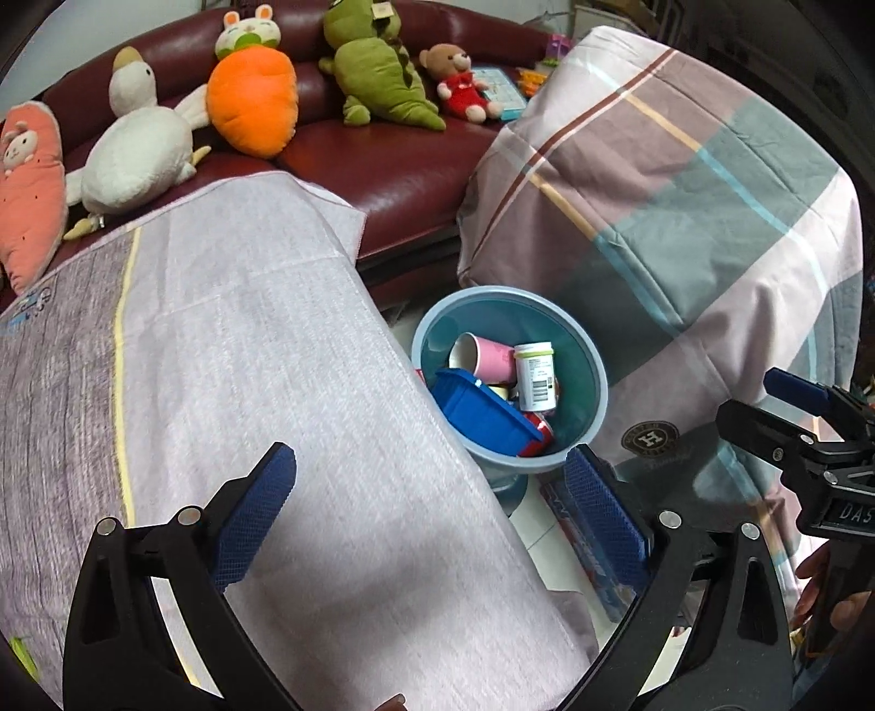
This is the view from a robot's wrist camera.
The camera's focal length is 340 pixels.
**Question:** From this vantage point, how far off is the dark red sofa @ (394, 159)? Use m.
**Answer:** 0.619 m

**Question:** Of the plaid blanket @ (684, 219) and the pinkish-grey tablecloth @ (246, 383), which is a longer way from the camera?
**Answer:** The plaid blanket

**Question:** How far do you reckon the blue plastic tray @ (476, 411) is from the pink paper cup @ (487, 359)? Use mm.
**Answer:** 119 mm

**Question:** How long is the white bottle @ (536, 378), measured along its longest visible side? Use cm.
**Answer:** 9.1 cm

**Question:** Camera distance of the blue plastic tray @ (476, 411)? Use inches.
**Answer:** 12.9 in

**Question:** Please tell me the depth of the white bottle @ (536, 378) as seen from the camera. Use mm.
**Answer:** 418 mm

